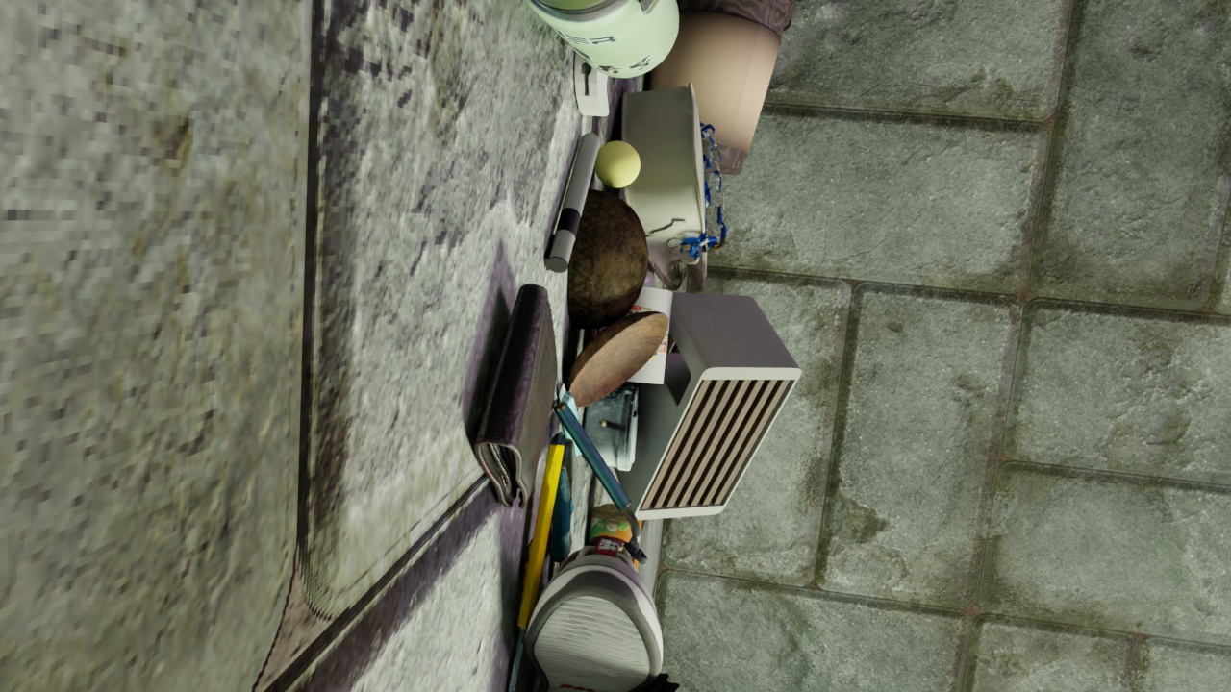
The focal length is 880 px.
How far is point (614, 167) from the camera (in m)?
0.749
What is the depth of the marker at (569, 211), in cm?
65.4
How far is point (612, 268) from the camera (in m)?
0.731
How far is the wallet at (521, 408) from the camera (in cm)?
52.8
